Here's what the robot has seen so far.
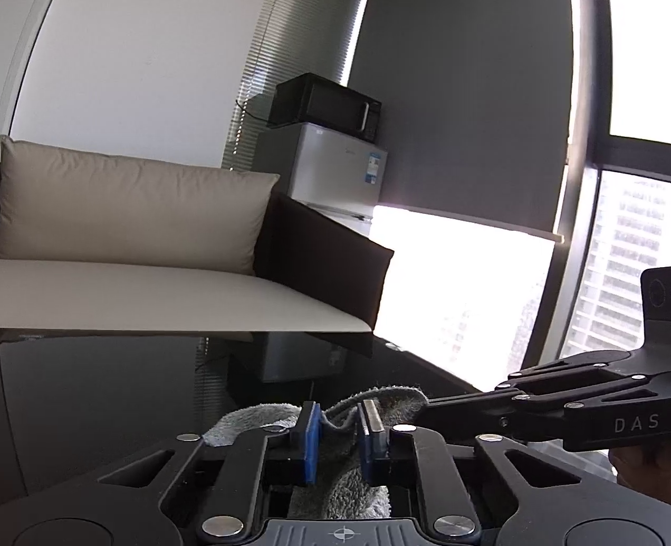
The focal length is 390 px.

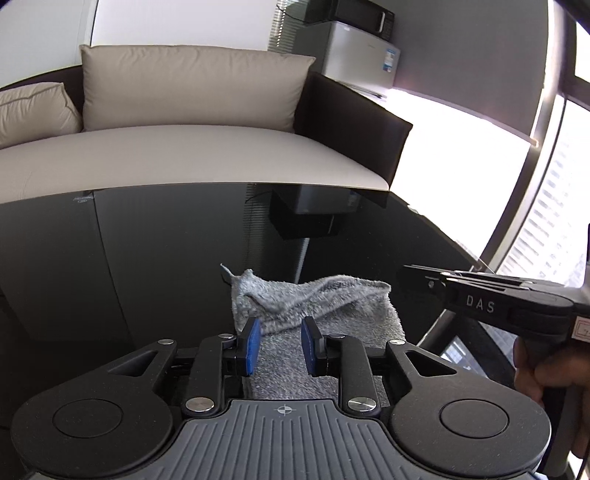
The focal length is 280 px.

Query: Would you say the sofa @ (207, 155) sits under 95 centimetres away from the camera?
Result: Yes
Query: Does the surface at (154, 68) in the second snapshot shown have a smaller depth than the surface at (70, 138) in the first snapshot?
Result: Yes
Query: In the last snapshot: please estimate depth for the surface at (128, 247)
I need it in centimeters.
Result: ~26.4 centimetres
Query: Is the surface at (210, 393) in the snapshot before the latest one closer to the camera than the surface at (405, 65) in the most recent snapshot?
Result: Yes
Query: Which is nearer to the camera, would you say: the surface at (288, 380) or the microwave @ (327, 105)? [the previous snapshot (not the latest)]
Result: The surface at (288, 380)
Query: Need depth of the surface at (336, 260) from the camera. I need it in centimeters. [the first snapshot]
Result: ~118.0 centimetres
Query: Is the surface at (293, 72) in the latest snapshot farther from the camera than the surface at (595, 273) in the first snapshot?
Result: No
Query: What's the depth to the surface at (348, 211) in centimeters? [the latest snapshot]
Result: ~42.1 centimetres
